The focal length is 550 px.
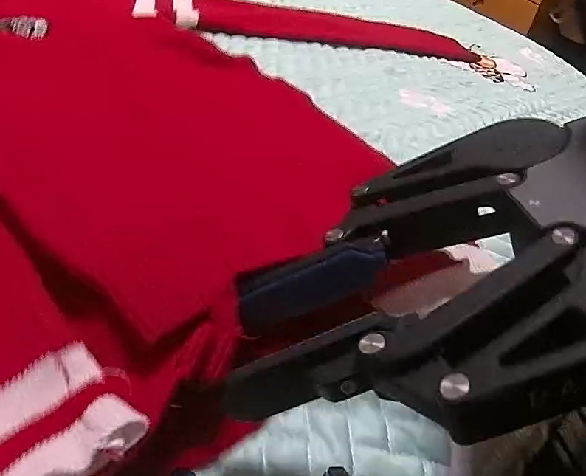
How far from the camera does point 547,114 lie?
570mm

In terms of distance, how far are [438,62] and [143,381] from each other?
547 mm

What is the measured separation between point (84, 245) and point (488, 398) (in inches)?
6.57

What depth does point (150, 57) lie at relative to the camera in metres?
0.403

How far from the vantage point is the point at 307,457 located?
0.176m

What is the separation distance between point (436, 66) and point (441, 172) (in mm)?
450

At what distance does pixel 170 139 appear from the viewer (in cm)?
30.5

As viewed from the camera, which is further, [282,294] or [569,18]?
[569,18]

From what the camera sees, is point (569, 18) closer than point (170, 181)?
No

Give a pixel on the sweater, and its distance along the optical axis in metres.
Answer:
(119, 162), 0.275 metres

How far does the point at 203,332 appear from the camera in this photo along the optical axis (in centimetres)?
19.4

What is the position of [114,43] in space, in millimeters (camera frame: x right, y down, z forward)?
(-139, -162, 411)

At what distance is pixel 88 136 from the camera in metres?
0.290

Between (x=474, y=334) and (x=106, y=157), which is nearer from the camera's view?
(x=474, y=334)

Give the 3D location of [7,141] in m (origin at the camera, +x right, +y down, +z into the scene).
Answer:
(-0.153, -0.059, 0.270)

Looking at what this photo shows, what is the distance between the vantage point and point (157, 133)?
307 mm

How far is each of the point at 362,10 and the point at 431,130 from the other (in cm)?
38.8

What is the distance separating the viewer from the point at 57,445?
153 mm
